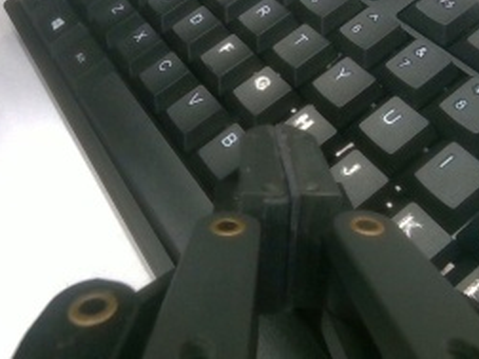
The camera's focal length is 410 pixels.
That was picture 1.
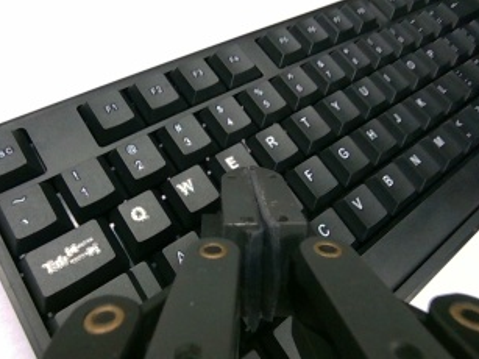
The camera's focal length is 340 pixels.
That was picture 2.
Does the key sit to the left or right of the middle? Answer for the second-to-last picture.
Right.
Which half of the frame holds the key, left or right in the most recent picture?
Left.
